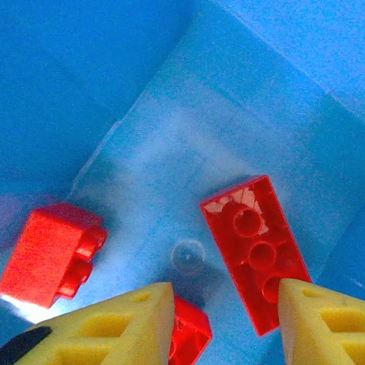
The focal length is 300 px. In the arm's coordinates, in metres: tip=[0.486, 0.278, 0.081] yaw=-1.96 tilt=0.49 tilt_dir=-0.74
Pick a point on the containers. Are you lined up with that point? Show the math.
Containers: pixel (337, 68)
Where the gripper would land: (207, 258)
Gap right in the picture ≈ 0.057 m
Gap up in the picture ≈ 0.085 m
Picture right, in the arm's axes = (cos(yaw), sin(yaw)) = (cos(-1.96), sin(-1.96)) = (-0.379, -0.925)
Picture up, in the arm's axes = (-sin(yaw), cos(yaw)) = (0.925, -0.379)
Move = gap right × picture right + gap up × picture up = 0.057 × (-0.379, -0.925) + 0.085 × (0.925, -0.379) = (0.057, -0.085) m
Target = tip + move = (0.486, 0.278) + (0.057, -0.085) = (0.543, 0.193) m
Distance to move = √(0.057² + (-0.085)²) = 0.102 m
Lined up (within 0.02 m)? 0.102 ≥ 0.02, so no
